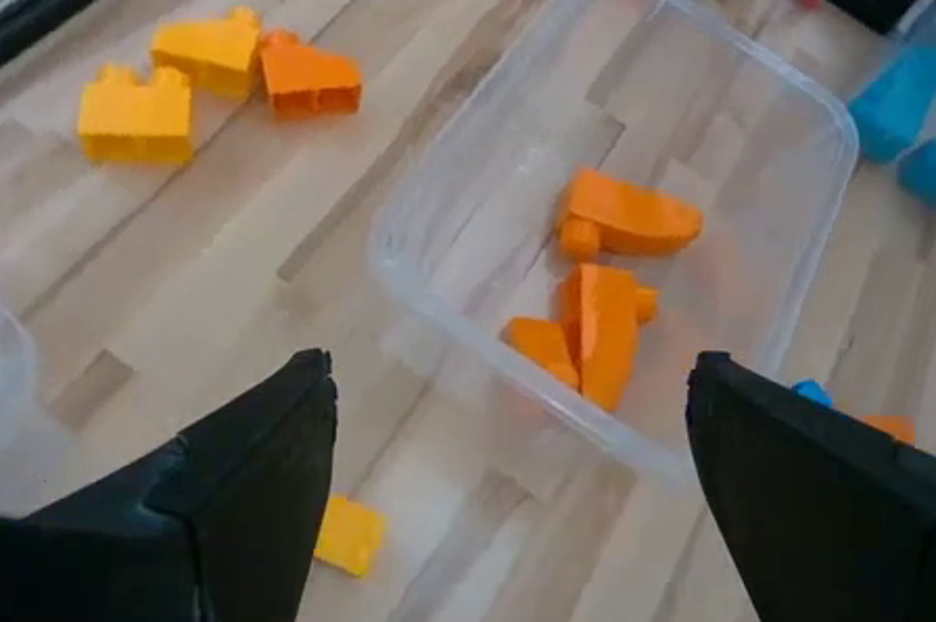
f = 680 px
Is the gripper to the left of the small yellow block near (352, 531) in the image? (Y/N)
=> N
How far ahead along the tool axis is the small yellow block near (352, 531) from the TCP?
=> About 18.6 cm
